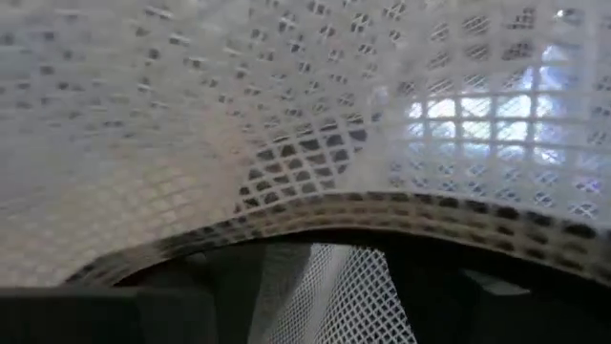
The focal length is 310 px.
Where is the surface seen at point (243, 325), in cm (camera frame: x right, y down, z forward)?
(-1.5, 3.9, 7.8)

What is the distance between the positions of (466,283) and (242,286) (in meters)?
0.049

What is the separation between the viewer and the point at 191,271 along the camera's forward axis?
0.207ft

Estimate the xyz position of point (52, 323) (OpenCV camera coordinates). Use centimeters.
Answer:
(-2.8, 1.7, 3.4)

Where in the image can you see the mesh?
[320,281]

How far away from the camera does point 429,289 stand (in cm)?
7.5

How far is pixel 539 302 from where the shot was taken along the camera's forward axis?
4.5cm

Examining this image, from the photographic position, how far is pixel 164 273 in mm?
63

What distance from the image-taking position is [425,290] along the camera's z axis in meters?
0.076

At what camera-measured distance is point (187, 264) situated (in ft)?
0.219

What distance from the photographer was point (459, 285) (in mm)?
63

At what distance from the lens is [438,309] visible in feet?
0.233
